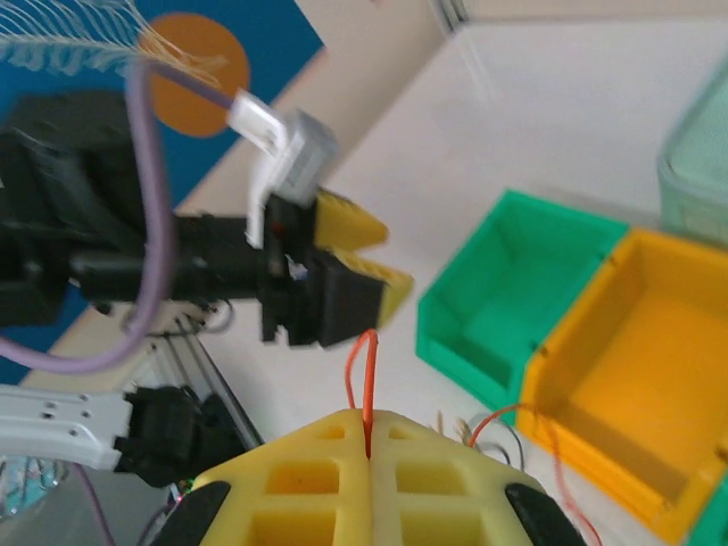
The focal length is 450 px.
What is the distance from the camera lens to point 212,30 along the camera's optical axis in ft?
2.035

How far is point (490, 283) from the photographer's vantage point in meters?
0.460

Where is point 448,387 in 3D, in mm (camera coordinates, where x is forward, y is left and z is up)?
(441, -86, -113)

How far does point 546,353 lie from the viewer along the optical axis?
32.8cm

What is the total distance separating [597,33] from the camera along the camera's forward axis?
1.930 feet

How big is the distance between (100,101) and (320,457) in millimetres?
221

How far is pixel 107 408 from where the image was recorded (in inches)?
16.83

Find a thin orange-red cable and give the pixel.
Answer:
(370, 381)

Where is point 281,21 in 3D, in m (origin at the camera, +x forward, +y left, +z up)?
(0.667, 0.121, 0.379)

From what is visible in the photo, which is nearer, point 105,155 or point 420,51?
point 105,155

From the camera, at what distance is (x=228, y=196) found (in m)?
0.730

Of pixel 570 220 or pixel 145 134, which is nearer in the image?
pixel 145 134

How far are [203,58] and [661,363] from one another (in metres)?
0.656

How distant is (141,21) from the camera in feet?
1.874

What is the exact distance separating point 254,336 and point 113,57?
41.0 centimetres

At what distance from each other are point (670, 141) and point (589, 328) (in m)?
0.163

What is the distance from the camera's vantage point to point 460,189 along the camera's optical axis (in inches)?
22.60

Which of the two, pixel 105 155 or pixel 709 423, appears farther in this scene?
pixel 709 423
